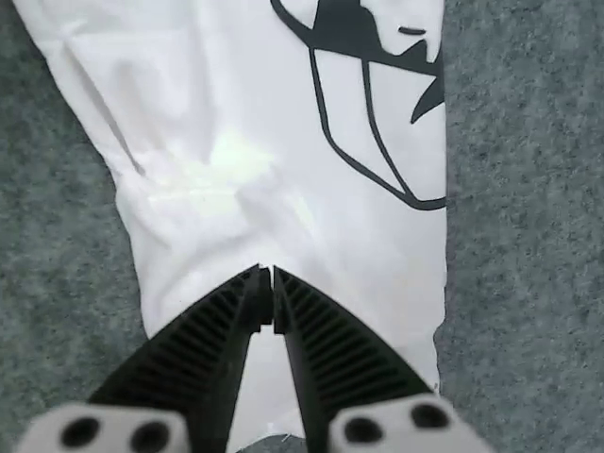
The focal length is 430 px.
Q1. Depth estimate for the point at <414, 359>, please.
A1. 0.225 metres

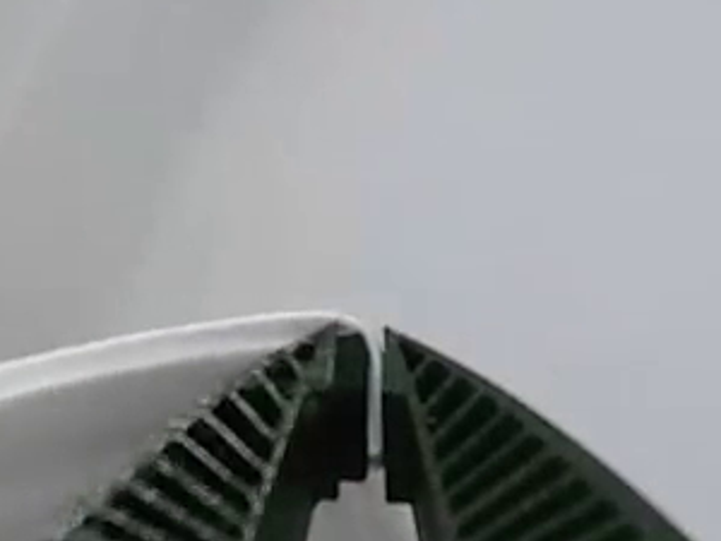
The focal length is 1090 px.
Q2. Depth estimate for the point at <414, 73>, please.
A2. 0.900 metres

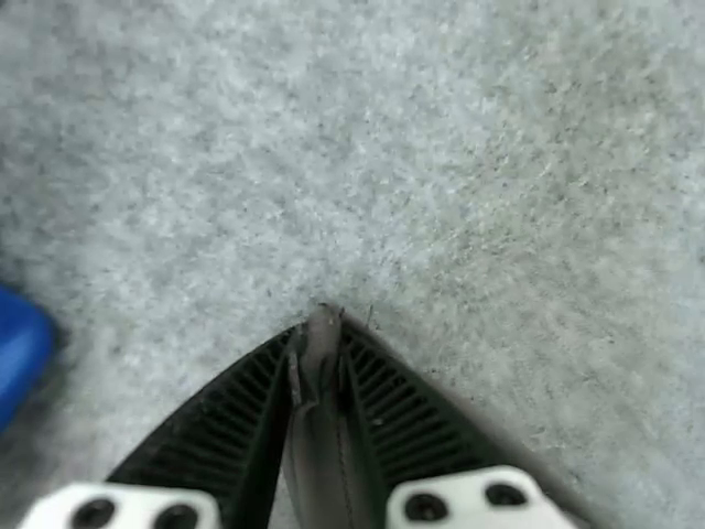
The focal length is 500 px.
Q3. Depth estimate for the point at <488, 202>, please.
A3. 0.128 metres

